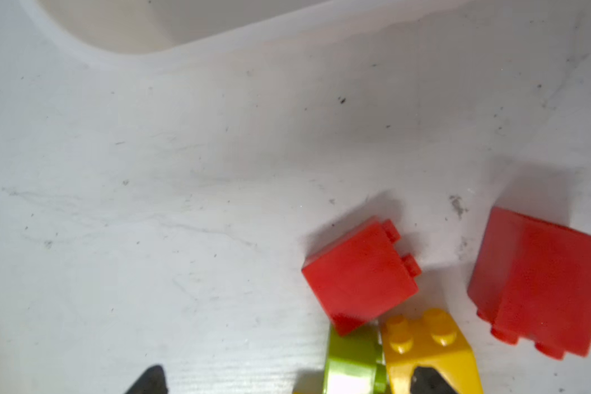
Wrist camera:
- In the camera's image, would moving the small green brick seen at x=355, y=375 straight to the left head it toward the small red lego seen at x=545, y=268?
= no
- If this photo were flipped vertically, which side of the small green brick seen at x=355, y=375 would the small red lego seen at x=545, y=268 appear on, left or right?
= right
